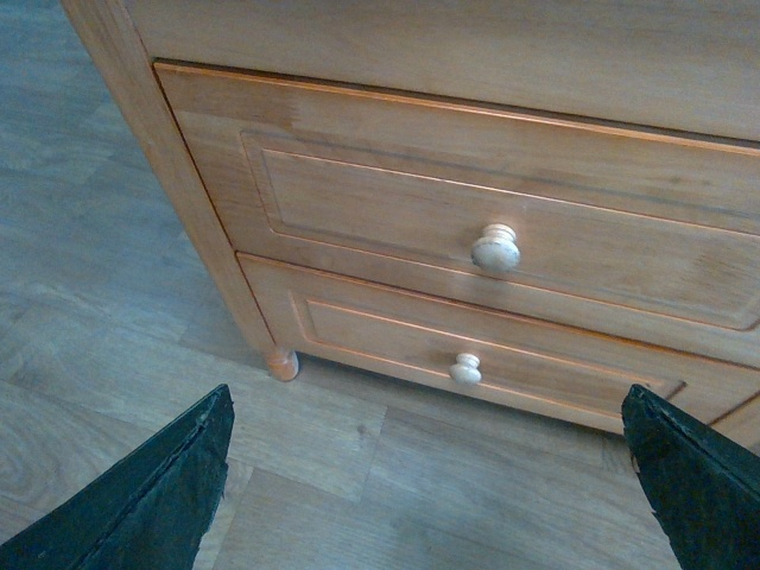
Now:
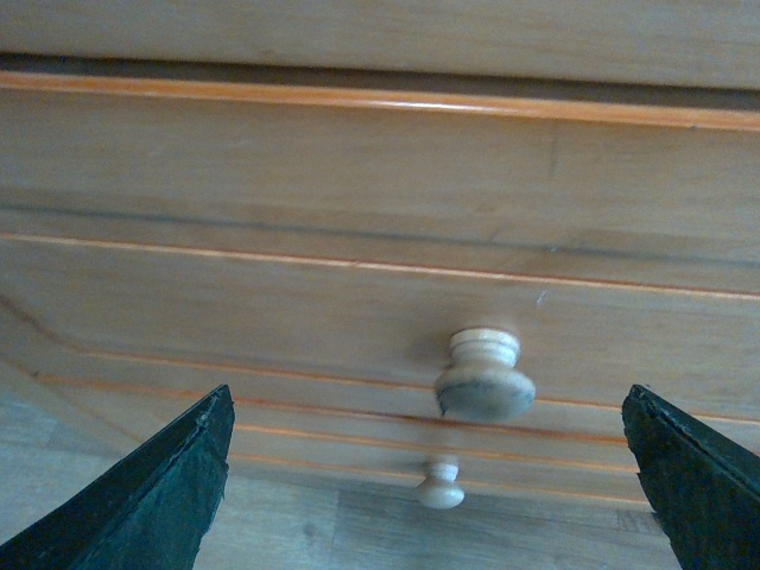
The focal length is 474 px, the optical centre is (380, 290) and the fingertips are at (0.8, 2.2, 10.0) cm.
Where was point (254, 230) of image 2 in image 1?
[403, 159]
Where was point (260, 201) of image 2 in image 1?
[411, 145]
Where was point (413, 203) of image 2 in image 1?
[472, 151]
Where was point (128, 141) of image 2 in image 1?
[368, 115]
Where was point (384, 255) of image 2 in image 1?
[456, 177]
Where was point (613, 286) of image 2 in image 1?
[557, 201]
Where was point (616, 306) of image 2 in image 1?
[559, 213]
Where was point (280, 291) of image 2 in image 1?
[408, 193]
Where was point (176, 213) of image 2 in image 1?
[373, 147]
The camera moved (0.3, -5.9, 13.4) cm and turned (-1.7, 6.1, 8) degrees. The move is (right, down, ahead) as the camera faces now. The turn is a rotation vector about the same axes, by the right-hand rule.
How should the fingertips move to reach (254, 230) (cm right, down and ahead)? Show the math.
In image 1: (403, 159)
Lens distortion: small
Corrected for the turn = (403, 159) rotated by (1.7, -6.1, -8) degrees = (333, 145)
Shift in y = 145 - 230 = -85 px
Pixels from centre = 145 - 290 = -145 px
Depth = (focal length * move down - pixels from centre * move ahead) / shift = (474 * (-5.9) - (-145) * 13.4) / (-85) = (-2796.6 - (-1943)) / (-85) = -853.6 / (-85) = 10.0 cm
Right of the camera = (x - centre x) * depth / focal length = (254 - 380) * 10.0 / 474 = -2.7 cm
Down from the camera = (y - centre y) * depth / focal length = (230 - 290) * 10.0 / 474 = -1.3 cm
From the fingertips = (right, down, depth) - fingertips = (-2.7, -1.3, 10.0) - (0.8, 2.2, 10.0) = (-3.5, -3.5, 0.0) cm
Is that point where the fingertips would close? no
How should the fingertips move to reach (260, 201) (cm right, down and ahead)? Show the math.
In image 1: (411, 145)
Lens distortion: small
Corrected for the turn = (411, 145) rotated by (1.7, -6.1, -8) degrees = (339, 130)
Shift in x = 339 - 260 = 79 px
Pixels from centre = 339 - 380 = -41 px
Depth = (focal length * move right - pixels from centre * move ahead) / shift = (474 * 0.3 - (-41) * 13.4) / 79 = (142.2 - (-549.4)) / 79 = 691.6 / 79 = 8.8 cm
Right of the camera = (x - centre x) * depth / focal length = (260 - 380) * 8.8 / 474 = -2.2 cm
Down from the camera = (y - centre y) * depth / focal length = (201 - 290) * 8.8 / 474 = -1.7 cm
From the fingertips = (right, down, depth) - fingertips = (-2.2, -1.7, 8.8) - (0.8, 2.2, 10.0) = (-3.0, -3.9, -1.2) cm
Is that point where the fingertips would close? no
